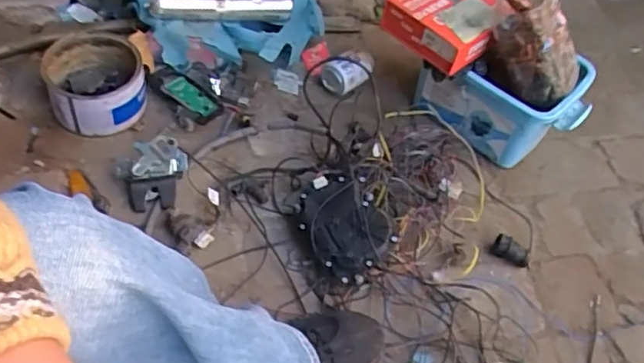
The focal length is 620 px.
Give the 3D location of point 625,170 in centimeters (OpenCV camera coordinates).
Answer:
(54.8, -2.0, 111.0)

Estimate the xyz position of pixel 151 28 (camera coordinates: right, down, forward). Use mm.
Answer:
(-296, -264, 1057)

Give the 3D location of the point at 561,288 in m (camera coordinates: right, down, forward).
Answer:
(0.360, 0.161, 0.933)

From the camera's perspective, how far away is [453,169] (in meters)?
1.041

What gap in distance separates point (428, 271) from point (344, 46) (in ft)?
1.789

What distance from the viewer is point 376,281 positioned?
875 millimetres

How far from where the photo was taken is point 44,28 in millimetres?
1106

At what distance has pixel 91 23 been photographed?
3.747ft

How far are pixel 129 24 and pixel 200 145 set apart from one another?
28.1cm

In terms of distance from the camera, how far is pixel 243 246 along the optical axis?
2.969 feet

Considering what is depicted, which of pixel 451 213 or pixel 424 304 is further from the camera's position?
pixel 451 213

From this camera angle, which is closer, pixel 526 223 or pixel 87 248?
pixel 87 248

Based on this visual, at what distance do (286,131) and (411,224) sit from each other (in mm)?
259

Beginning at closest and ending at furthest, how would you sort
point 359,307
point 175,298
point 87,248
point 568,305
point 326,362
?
point 87,248
point 175,298
point 326,362
point 359,307
point 568,305

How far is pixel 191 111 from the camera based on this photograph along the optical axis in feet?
3.282

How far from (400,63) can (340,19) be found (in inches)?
6.39

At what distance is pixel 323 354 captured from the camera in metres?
0.737

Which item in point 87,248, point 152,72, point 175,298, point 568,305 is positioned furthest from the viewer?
point 152,72

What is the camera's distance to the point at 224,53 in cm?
108.6

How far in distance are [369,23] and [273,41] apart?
0.287m

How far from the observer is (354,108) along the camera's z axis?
1.092 metres

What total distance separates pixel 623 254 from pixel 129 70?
859 mm

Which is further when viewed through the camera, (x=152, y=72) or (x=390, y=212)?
(x=152, y=72)
